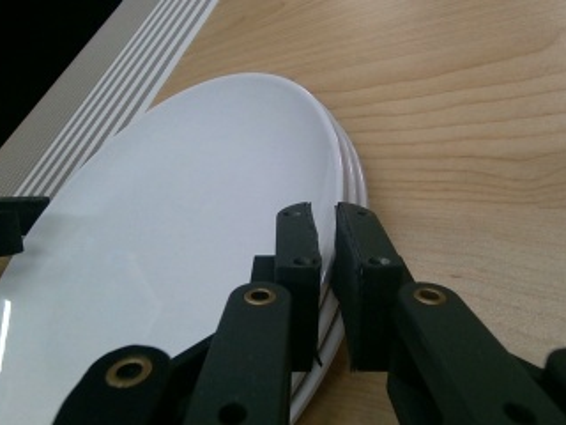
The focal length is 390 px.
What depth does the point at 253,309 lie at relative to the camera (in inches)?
2.52

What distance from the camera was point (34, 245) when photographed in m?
0.220

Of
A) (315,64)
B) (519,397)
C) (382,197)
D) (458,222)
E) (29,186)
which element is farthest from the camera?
(29,186)

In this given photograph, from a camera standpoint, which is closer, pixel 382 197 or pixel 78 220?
pixel 382 197

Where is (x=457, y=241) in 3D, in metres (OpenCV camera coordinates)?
(0.057, 0.009, 0.123)

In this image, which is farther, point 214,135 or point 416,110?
point 214,135

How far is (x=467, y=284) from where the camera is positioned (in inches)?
4.52

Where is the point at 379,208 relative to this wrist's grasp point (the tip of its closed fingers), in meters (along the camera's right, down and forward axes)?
(0.026, -0.008, 0.034)

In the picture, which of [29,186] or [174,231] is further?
[29,186]

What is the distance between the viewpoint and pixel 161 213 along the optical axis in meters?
0.206

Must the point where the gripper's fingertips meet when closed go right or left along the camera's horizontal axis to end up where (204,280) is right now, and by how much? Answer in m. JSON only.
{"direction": "left", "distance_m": 0.046}

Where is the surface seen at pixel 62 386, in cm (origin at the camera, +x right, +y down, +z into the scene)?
(-9.9, 7.8, 17.4)

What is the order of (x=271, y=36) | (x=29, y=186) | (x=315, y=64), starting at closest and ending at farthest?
(x=315, y=64) < (x=271, y=36) < (x=29, y=186)

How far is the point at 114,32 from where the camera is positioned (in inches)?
21.09

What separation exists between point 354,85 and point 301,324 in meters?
0.150

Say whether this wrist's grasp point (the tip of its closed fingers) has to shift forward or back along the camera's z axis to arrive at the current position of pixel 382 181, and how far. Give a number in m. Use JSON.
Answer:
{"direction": "forward", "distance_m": 0.040}

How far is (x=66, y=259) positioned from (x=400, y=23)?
0.734 feet

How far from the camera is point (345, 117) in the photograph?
0.185 m

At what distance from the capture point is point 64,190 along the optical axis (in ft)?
0.750

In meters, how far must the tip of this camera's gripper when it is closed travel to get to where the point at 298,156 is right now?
0.058

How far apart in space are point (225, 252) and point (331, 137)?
74 mm

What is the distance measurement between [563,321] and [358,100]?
0.420ft

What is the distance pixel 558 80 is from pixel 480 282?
0.083 metres

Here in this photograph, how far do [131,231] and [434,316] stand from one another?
18.3 cm

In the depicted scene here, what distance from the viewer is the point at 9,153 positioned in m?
0.472

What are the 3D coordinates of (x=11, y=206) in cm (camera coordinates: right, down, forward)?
(-15.8, -0.4, 22.6)

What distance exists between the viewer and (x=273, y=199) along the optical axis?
16.9 centimetres
